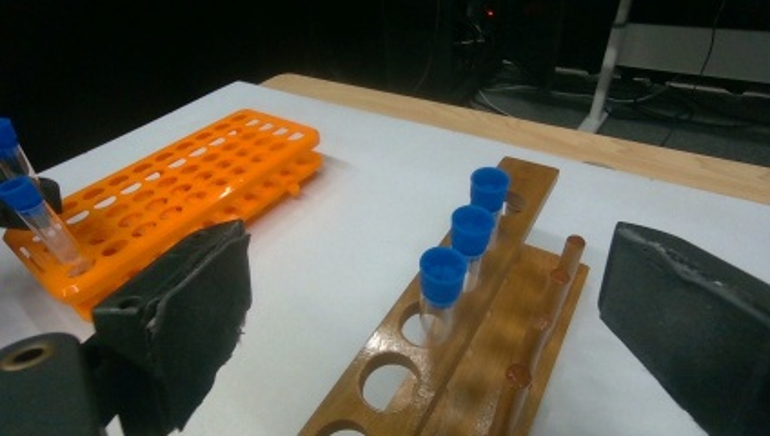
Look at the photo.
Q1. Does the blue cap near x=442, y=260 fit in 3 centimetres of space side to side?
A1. yes

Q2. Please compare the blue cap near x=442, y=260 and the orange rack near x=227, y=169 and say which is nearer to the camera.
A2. blue cap

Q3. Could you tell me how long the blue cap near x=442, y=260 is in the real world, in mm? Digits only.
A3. 21

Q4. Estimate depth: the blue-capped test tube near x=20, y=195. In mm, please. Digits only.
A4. 219

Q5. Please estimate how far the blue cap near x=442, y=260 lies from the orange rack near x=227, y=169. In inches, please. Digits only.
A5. 10

